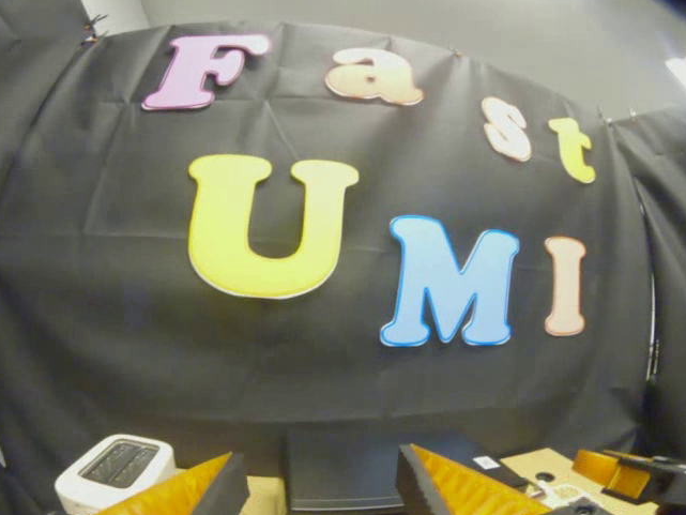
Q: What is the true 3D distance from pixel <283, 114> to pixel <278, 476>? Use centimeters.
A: 96.3
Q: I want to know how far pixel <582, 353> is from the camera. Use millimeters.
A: 826
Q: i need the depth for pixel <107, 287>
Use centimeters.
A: 57.6
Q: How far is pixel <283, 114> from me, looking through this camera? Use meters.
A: 0.737
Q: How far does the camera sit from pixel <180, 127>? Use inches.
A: 26.7
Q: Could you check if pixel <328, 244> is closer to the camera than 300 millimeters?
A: No
